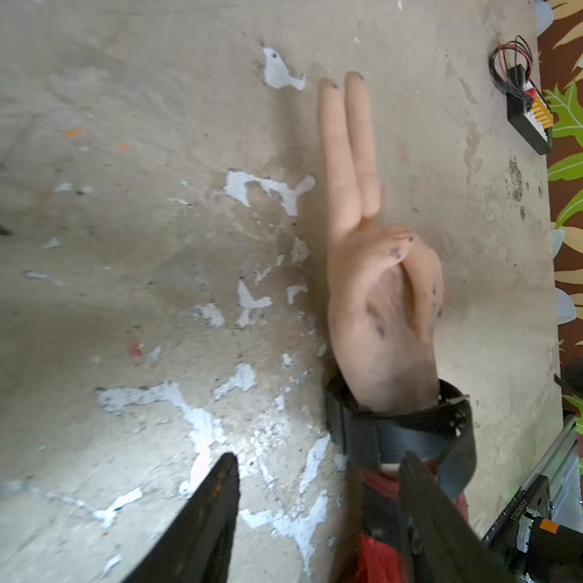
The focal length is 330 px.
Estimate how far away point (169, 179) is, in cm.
14.9
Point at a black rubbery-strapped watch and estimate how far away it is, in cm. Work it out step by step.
Position in the image: (372, 438)
Edge pixels: (326, 396), (474, 449)
Apparent size = sqrt((474 - 326)^2 + (449 - 396)^2) = 157 px
True size: about 8.2 cm
Distance = focal length * true size / apparent size = 330 * 8.2 / 157 = 17.2 cm
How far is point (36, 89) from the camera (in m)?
0.12
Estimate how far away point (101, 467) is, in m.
0.13
